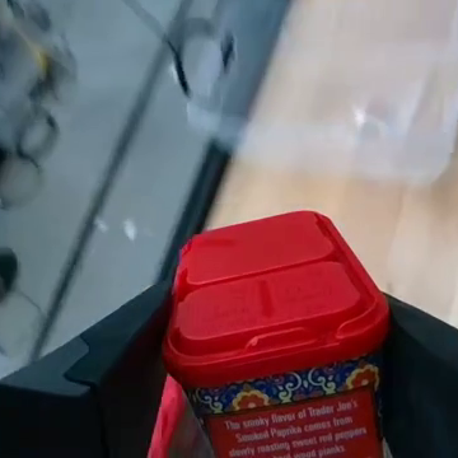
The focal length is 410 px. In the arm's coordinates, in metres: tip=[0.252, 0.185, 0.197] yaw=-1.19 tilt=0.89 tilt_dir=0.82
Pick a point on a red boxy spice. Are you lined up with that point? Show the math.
Red boxy spice: at (275, 299)
Going straight down, the gripper lands at: (264, 305)
Error right in the picture ≈ 0.012 m
Error up in the picture ≈ -0.006 m
Picture right, in the arm's axes = (cos(yaw), sin(yaw)) = (cos(-1.19), sin(-1.19)) = (0.372, -0.928)
Picture up, in the arm's axes = (-sin(yaw), cos(yaw)) = (0.928, 0.372)
Move = error right × picture right + error up × picture up = 0.012 × (0.372, -0.928) + (-0.006) × (0.928, 0.372) = (-0.001, -0.013) m
Goal = tip + move = (0.252, 0.185) + (-0.001, -0.013) = (0.251, 0.172) m
Distance to move = √((-0.001)² + (-0.013)²) = 0.013 m
Lined up (within 0.02 m)? 0.013 < 0.02, so yes
